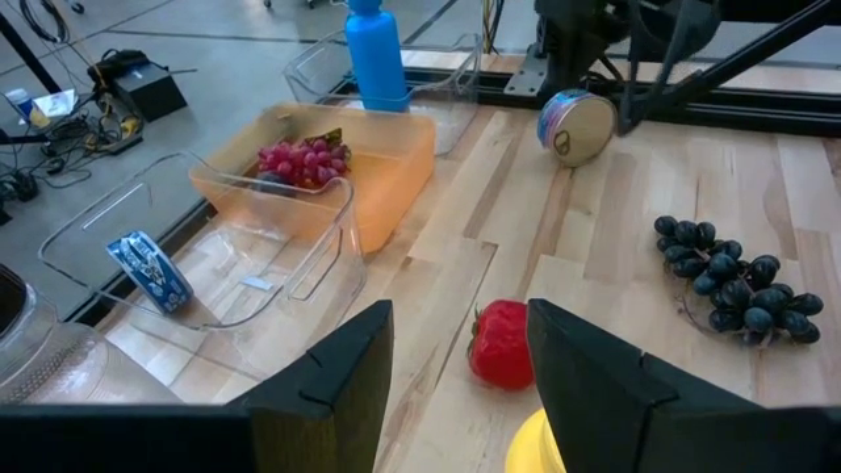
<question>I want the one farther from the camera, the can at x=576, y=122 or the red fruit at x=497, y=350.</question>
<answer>The can.</answer>
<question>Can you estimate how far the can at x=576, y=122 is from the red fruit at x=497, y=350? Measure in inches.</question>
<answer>11.9 in</answer>
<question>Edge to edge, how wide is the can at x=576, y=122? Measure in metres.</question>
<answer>Approximately 0.090 m.</answer>
